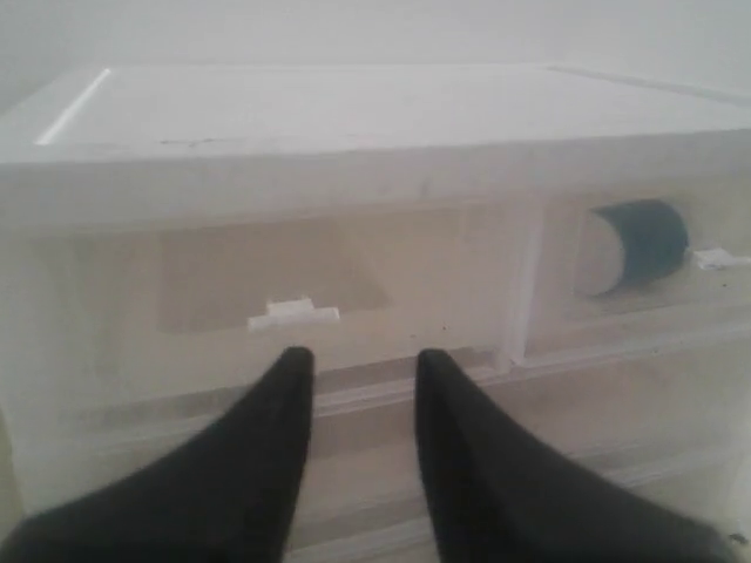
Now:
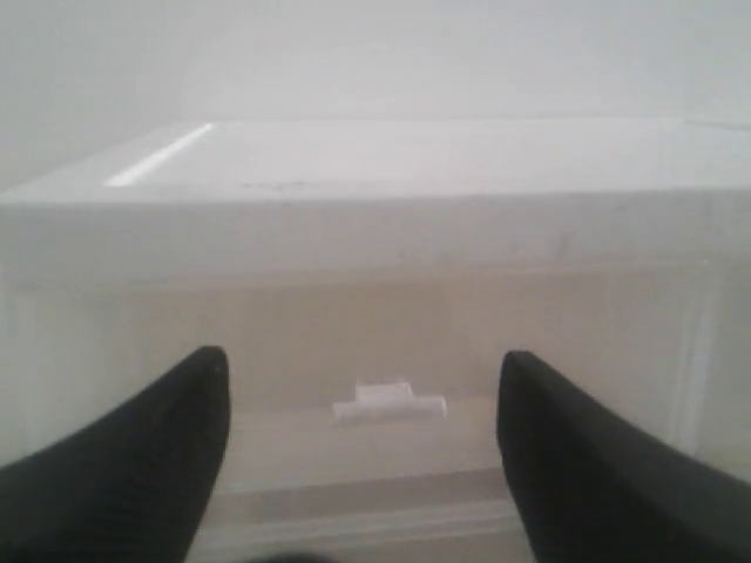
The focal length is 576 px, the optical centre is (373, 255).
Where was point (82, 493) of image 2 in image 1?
on the gripper
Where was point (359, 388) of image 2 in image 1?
[270, 305]
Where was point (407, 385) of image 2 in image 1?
[309, 300]
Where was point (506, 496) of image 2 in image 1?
[388, 380]
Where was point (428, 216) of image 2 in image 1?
[318, 166]
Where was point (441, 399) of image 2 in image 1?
[335, 309]
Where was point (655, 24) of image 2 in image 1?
out of view
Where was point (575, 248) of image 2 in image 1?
[432, 188]
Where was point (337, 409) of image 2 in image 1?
[251, 322]
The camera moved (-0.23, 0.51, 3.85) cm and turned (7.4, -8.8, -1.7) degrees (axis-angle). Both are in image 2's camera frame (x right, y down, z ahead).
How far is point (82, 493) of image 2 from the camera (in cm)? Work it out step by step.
Match in image 1: it moves with the camera, so can't triangulate
Depth ≈ 6.3 cm
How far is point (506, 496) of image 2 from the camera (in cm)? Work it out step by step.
Match in image 1: (388, 380)
Lens distortion: small
Corrected for the turn = (388, 380) rotated by (-7.4, 8.8, 1.7) degrees = (475, 465)
Parallax in x = 475 − 506 = -31 px
Pixels from centre = 475 − 373 = 102 px
Depth = (focal length × move right − pixels from centre × move ahead) / parallax = (576 × (-0.23) − 102 × 3.85) / (-31) = (-132.48 − 392.7) / (-31) = -525.18 / (-31) = 16.9 cm
